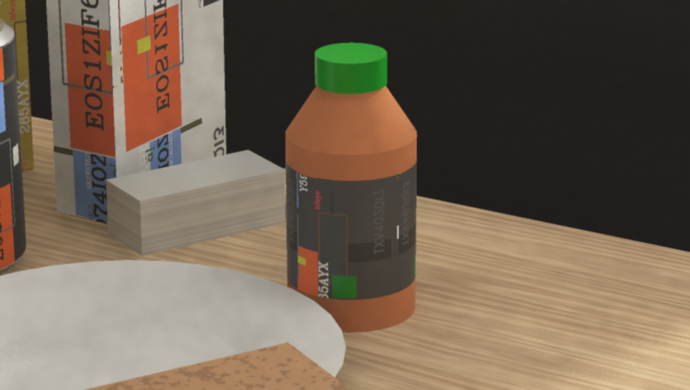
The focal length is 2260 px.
Q: how far apart the surface at [122, 320] and the block seen at [195, 201]
In centimetres, please. Roughly is fine.
A: 10
Q: Of the two, the surface at [621, 71] and the block seen at [195, 201], which is closest to the camera?
A: block seen at [195, 201]
Q: what depth is the bottle seen at [352, 193] at
In centimetres, please. Roughly is fine.
A: 93
Q: How far back from the lens is the surface at [347, 11], in centimetres? Roughly is fine.
A: 135
Q: does the surface at [404, 348] sit further than 62 centimetres away from the lens
(Y/N)
A: Y
Q: What's the camera's distance to the surface at [458, 265], in centimetres? Roughly is fine.
A: 102
Q: Find the depth of the surface at [189, 106]. In centimetres, please. Roughly is fine.
A: 110
Q: how far away is the surface at [542, 100] from the camera in this shot
In centimetres, please. Roughly is fine.
A: 130
